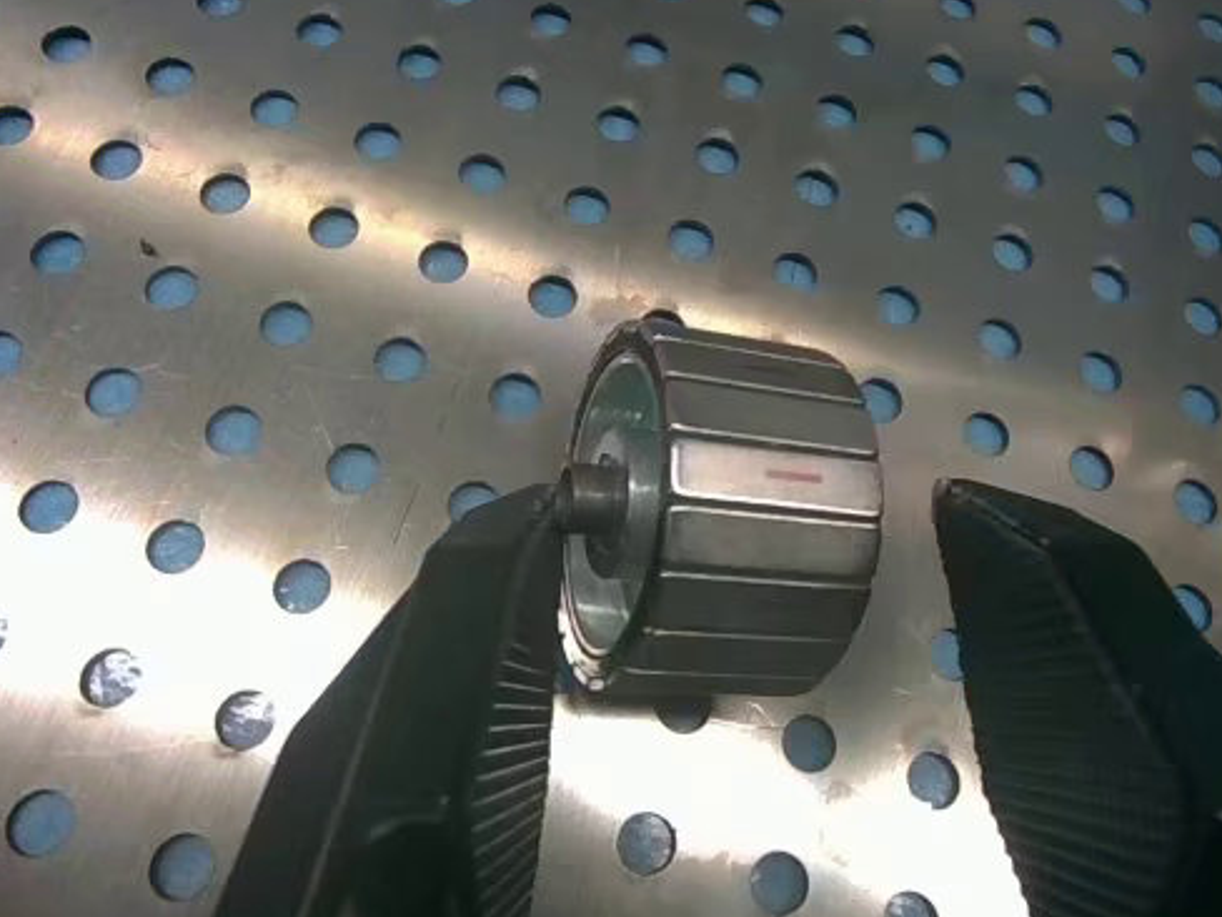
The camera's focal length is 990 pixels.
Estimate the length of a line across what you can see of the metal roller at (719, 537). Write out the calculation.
True span ≈ 4.4 cm
Edges: (719, 334), (719, 692)
Span in the image = 692 − 334 = 358 px
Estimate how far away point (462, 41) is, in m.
0.17
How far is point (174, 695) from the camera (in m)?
0.13
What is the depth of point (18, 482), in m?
0.13
